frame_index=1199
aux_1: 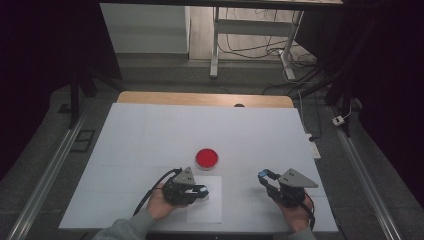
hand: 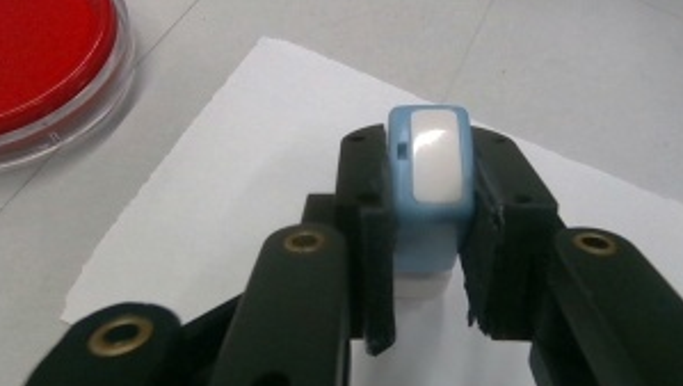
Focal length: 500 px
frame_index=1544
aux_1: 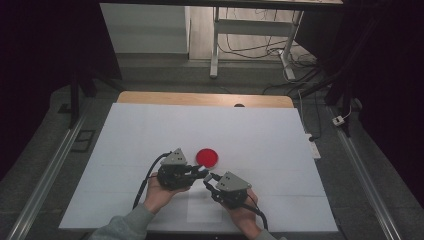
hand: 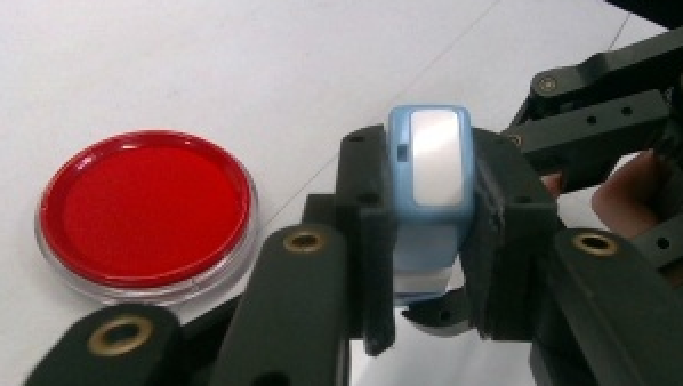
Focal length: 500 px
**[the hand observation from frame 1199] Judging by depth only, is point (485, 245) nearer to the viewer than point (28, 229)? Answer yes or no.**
yes

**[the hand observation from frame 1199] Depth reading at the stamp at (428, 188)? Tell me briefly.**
The stamp at (428, 188) has a depth from the camera of 9.6 cm.

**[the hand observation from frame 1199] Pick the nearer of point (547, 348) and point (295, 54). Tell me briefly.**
From the camera's viewpoint, the closer of point (547, 348) and point (295, 54) is point (547, 348).

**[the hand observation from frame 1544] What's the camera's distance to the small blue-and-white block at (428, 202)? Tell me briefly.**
The estimated depth of the small blue-and-white block at (428, 202) from the camera is 9.5 cm.

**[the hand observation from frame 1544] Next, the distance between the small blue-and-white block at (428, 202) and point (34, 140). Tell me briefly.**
The small blue-and-white block at (428, 202) and point (34, 140) sit about 20.3 cm from each other.

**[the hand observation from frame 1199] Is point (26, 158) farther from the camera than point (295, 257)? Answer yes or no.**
yes

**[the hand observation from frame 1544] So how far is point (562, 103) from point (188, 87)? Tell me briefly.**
The actual distance between point (562, 103) and point (188, 87) is close to 19.0 cm.

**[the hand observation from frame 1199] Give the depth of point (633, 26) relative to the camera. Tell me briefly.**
The range from the camera to point (633, 26) is 18.6 cm.

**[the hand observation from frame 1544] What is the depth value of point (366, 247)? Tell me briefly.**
The depth of point (366, 247) is 8.4 cm.

